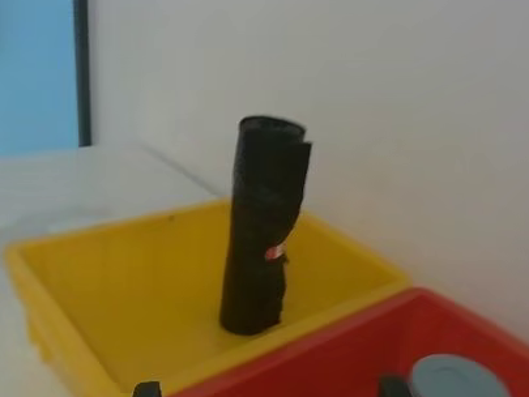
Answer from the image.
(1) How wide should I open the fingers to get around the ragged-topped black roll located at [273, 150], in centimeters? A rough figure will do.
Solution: It's about 4 cm across.
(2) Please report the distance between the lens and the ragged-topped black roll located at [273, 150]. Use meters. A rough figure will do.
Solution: About 0.32 m.
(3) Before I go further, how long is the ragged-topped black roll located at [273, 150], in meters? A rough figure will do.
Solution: Looks like 0.16 m.
